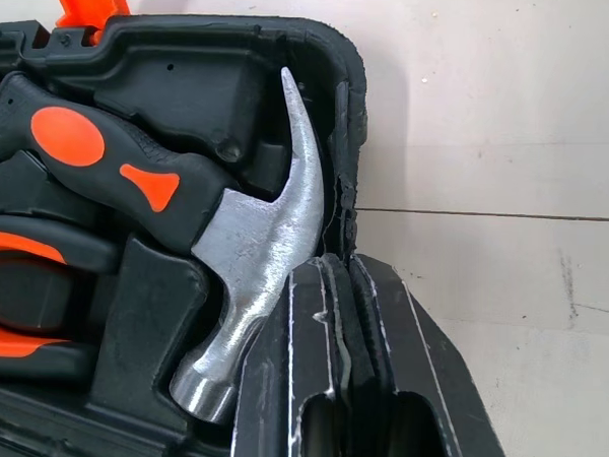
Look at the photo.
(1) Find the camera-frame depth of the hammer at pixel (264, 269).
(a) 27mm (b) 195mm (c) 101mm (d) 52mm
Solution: c
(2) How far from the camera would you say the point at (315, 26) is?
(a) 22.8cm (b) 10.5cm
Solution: b
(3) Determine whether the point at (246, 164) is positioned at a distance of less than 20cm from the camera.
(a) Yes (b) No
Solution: a
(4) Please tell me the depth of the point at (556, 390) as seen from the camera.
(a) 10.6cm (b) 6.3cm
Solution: a
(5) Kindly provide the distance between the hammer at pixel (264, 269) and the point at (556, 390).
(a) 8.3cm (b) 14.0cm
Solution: a
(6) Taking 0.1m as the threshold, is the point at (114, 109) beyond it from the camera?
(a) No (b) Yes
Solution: b
